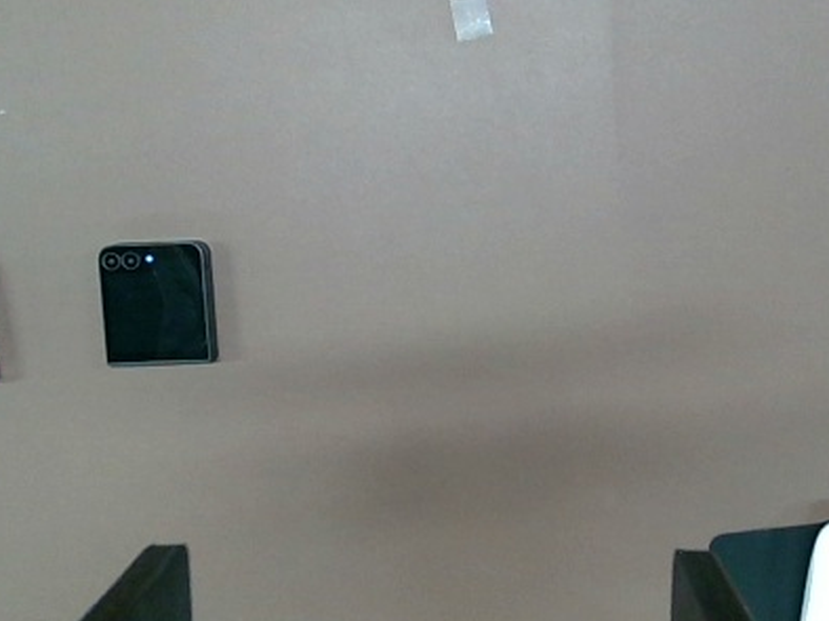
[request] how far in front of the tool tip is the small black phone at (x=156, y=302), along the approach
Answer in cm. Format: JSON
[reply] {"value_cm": 39.4}
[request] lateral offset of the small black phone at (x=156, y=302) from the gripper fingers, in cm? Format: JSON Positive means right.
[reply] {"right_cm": -21.5}
